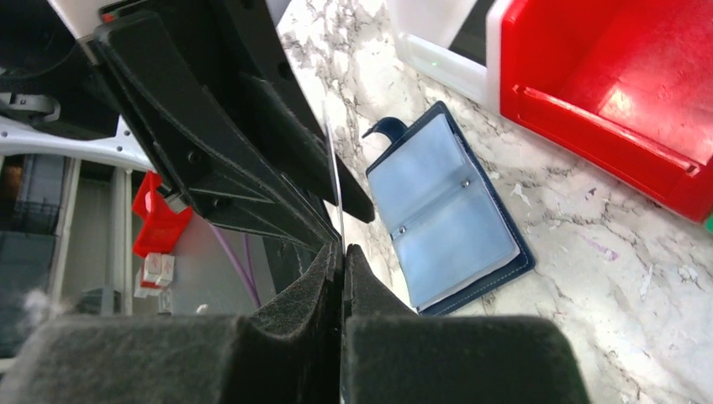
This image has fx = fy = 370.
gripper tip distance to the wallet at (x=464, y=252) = 143 millimeters
